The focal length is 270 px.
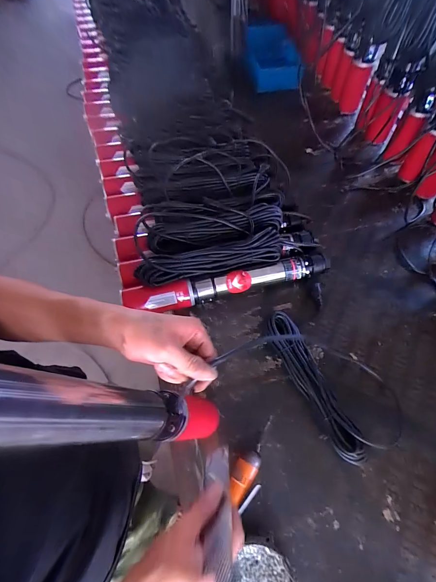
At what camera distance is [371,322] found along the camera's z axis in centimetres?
68.3

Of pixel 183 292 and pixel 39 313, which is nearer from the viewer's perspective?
pixel 39 313

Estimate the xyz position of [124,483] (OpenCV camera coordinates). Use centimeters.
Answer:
(-13.1, 27.1, 37.6)

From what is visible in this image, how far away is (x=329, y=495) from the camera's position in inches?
19.72

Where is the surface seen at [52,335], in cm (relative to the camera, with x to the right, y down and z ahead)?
(-21.4, 5.9, 36.2)

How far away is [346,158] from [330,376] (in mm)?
811

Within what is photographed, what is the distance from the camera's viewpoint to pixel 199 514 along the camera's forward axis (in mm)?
309

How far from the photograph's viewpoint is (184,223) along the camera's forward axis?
26.81 inches

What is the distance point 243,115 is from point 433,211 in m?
0.69

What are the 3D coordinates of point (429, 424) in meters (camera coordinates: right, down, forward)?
(0.464, 0.292, 0.566)

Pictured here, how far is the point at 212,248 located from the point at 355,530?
2.084 ft

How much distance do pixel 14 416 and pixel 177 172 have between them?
73.9 centimetres

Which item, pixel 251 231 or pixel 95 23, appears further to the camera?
pixel 95 23

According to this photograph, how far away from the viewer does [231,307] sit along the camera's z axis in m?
0.71

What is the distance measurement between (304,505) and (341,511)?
0.07 m

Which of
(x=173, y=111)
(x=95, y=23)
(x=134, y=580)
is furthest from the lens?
(x=95, y=23)

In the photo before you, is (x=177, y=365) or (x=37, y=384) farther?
(x=177, y=365)

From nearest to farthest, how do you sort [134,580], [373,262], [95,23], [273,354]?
[134,580] → [273,354] → [373,262] → [95,23]

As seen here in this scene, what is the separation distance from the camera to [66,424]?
24.6 centimetres

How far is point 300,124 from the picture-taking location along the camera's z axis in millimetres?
1151

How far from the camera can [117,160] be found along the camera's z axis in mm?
889

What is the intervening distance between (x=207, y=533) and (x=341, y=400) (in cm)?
42.7

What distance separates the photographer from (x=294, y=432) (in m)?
0.56
